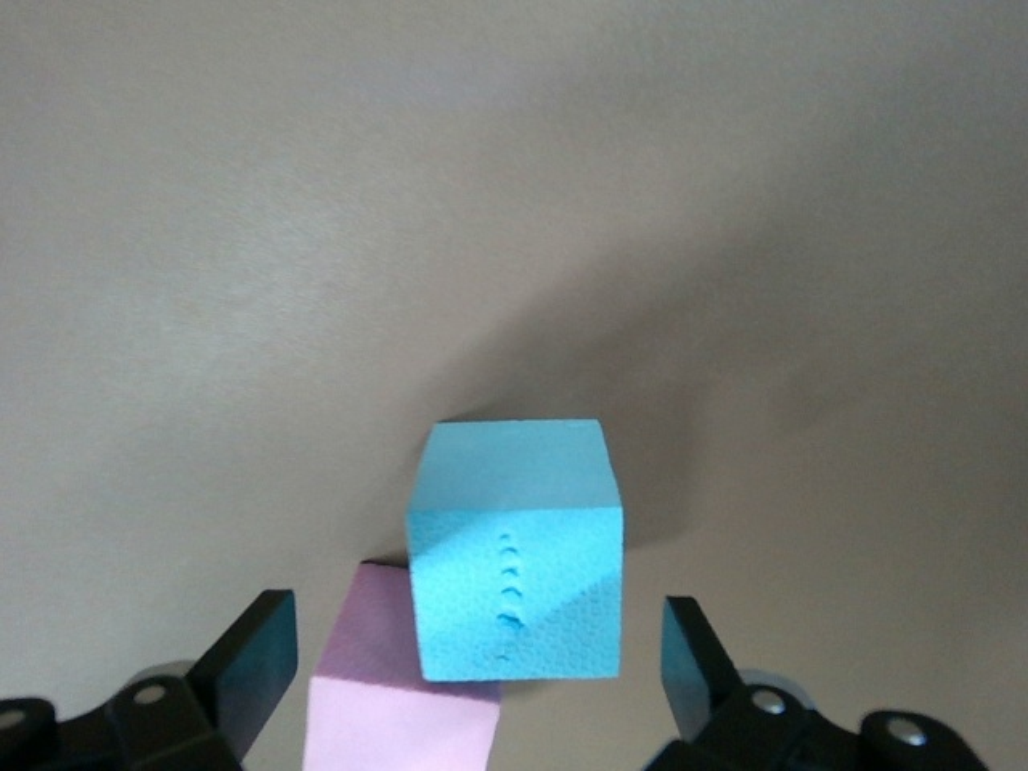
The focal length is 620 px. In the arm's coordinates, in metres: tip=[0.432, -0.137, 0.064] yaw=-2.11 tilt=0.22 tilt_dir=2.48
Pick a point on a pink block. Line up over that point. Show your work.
Pink block: at (376, 715)
Going straight down, the gripper lands at: (483, 599)
Error right in the picture ≈ -0.036 m
Error up in the picture ≈ -0.045 m
Picture right, in the arm's axes = (cos(yaw), sin(yaw)) = (cos(-2.11), sin(-2.11)) = (-0.513, -0.858)
Picture up, in the arm's axes = (-sin(yaw), cos(yaw)) = (0.858, -0.513)
Move = error right × picture right + error up × picture up = -0.036 × (-0.513, -0.858) + (-0.045) × (0.858, -0.513) = (-0.020, 0.054) m
Goal = tip + move = (0.432, -0.137) + (-0.020, 0.054) = (0.412, -0.083) m
Distance to move = √((-0.020)² + 0.054²) = 0.058 m
Lined up before moving (within 0.02 m)? 0.058 ≥ 0.02, so no
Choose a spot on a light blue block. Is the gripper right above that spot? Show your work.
Light blue block: at (516, 522)
Going straight down, the gripper lands at: (483, 599)
Error right in the picture ≈ 0.009 m
Error up in the picture ≈ 0.025 m
Picture right, in the arm's axes = (cos(yaw), sin(yaw)) = (cos(-2.11), sin(-2.11)) = (-0.513, -0.858)
Picture up, in the arm's axes = (-sin(yaw), cos(yaw)) = (0.858, -0.513)
Move = error right × picture right + error up × picture up = 0.009 × (-0.513, -0.858) + 0.025 × (0.858, -0.513) = (0.017, -0.021) m
Goal = tip + move = (0.432, -0.137) + (0.017, -0.021) = (0.449, -0.158) m
Distance to move = √(0.017² + (-0.021)²) = 0.027 m
Lined up (within 0.02 m)? 0.027 ≥ 0.02, so no
